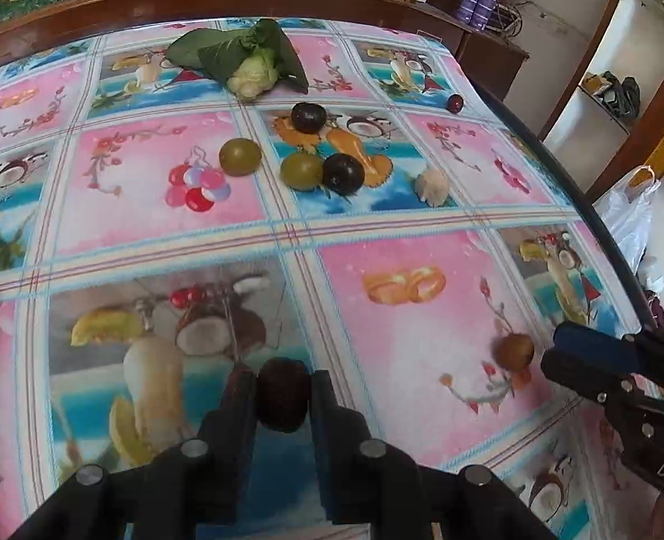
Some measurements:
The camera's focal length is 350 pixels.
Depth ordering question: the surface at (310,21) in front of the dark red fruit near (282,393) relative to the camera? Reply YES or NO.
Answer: NO
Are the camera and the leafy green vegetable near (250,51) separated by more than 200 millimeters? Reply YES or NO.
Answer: YES
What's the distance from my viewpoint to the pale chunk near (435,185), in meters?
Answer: about 0.22 meters
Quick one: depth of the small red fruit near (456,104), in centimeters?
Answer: about 34 centimeters
